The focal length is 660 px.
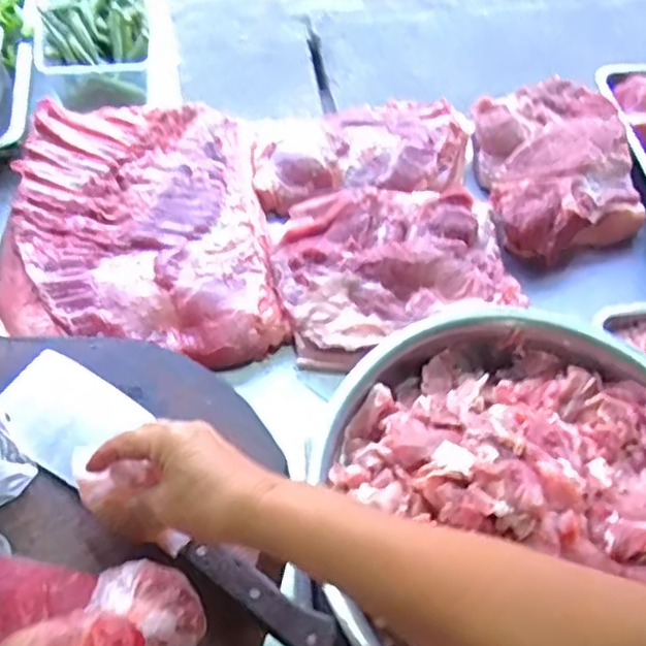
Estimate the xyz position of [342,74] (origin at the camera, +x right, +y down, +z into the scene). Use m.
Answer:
(0.066, -0.852, 2.269)

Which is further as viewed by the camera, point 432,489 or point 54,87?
point 54,87

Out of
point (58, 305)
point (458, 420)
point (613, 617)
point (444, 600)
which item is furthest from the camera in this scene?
point (58, 305)

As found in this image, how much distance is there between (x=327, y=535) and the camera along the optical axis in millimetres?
378

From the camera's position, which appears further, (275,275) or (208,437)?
(275,275)

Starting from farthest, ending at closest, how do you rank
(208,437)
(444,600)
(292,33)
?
(292,33)
(208,437)
(444,600)

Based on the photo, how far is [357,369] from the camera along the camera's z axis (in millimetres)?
705

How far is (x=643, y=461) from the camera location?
0.596 m

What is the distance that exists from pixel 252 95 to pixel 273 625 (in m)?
1.994

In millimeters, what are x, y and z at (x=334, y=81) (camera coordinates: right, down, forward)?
(40, -821, 2242)

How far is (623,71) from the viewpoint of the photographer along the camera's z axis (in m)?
0.987

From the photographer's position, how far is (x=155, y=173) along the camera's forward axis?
829 mm

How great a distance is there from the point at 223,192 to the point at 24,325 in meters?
0.285

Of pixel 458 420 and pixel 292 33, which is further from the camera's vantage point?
pixel 292 33

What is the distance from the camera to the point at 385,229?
2.576 ft

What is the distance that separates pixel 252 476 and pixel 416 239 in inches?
17.02

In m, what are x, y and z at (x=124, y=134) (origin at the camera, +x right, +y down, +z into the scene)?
(-0.257, -0.243, 0.854)

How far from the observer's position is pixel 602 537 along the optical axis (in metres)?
0.520

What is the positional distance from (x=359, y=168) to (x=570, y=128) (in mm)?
282

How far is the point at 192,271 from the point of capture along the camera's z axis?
757 millimetres

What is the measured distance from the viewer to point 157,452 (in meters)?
0.432

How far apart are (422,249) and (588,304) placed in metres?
0.285

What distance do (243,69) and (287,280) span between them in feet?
5.632
